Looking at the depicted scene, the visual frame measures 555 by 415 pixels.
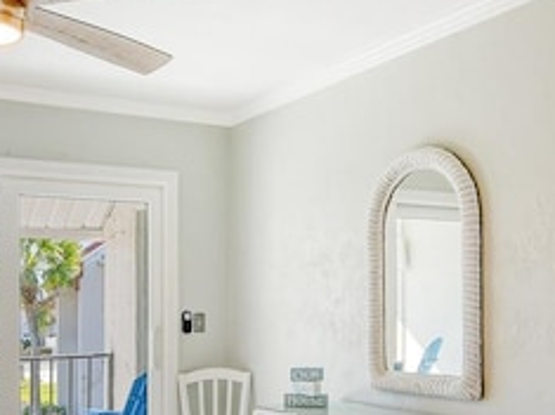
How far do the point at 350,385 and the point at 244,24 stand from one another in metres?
1.76

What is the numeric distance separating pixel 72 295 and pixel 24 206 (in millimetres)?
550

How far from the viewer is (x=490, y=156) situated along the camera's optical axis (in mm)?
3299

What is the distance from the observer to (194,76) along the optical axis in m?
4.27

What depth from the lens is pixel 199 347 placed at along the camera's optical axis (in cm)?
479

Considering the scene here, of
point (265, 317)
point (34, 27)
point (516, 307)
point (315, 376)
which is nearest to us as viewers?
point (34, 27)

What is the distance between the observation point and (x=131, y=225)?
469 centimetres

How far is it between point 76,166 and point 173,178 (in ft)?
1.96

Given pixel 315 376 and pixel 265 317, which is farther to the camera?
pixel 265 317

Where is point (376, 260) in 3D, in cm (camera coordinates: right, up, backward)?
(46, -26, -378)

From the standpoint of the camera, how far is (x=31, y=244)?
171 inches

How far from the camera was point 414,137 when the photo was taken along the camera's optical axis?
12.0 ft

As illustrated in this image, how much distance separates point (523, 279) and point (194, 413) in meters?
2.32

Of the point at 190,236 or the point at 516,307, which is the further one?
the point at 190,236

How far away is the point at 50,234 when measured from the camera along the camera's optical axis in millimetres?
4413

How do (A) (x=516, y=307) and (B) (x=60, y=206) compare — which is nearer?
(A) (x=516, y=307)

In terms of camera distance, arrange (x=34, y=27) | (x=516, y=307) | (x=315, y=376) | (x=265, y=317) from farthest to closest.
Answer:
(x=265, y=317), (x=315, y=376), (x=516, y=307), (x=34, y=27)

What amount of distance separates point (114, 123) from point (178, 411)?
1713 mm

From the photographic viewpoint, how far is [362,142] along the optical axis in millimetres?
3978

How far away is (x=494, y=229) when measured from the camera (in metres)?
3.25

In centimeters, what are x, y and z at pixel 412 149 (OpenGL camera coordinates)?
(59, 24, -363)

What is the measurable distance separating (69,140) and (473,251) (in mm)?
2364

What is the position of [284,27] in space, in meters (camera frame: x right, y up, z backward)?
(0.03, 0.76, -3.59)
